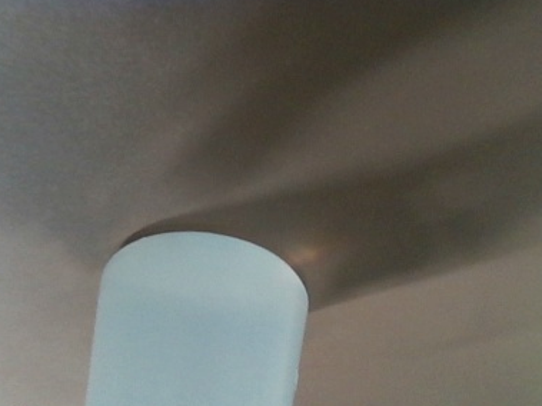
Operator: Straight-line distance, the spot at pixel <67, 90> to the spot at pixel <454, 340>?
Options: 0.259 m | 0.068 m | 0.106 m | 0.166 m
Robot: 0.166 m
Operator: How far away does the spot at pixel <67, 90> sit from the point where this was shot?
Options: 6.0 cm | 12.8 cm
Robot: 12.8 cm
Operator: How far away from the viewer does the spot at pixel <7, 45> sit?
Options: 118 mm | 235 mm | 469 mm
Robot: 118 mm
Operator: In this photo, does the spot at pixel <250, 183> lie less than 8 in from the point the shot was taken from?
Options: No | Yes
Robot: Yes
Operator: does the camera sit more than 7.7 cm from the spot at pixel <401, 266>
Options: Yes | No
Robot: Yes
